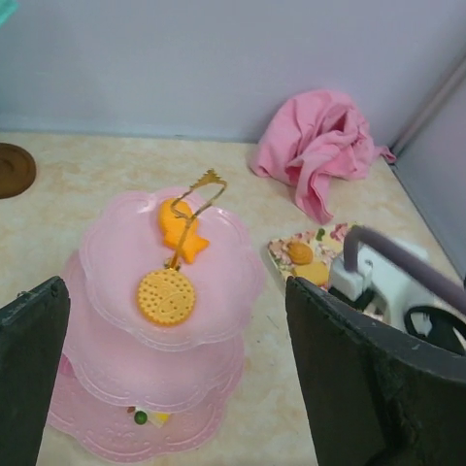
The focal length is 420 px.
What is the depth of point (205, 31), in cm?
65.8
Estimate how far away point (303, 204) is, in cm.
72.9
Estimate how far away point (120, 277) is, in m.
0.34
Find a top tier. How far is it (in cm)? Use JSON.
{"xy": [122, 251], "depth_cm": 35.3}
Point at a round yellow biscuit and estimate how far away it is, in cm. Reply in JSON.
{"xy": [165, 293], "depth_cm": 33.0}
